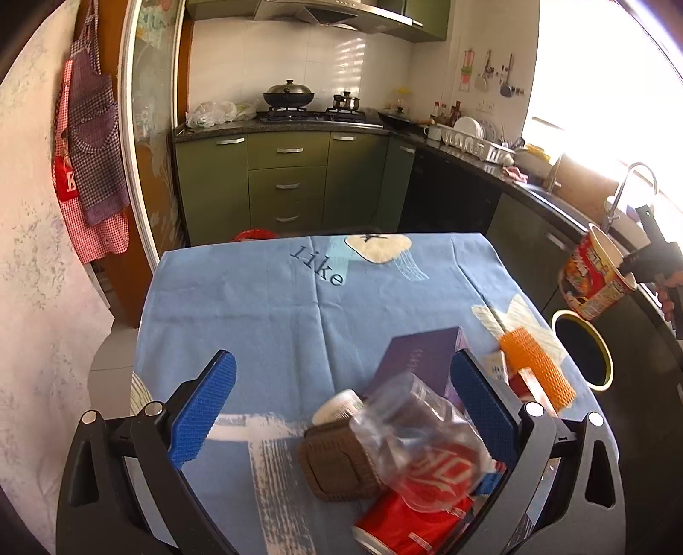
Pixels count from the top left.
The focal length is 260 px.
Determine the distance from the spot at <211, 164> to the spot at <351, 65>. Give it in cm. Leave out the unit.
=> 129.8
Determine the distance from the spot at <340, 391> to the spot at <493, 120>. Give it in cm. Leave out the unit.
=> 179.0
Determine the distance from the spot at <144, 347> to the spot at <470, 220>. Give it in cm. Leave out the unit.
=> 121.5
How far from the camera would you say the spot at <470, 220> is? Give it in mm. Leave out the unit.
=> 1061
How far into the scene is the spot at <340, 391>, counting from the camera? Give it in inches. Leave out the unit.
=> 9.8
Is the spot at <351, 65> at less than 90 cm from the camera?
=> No.
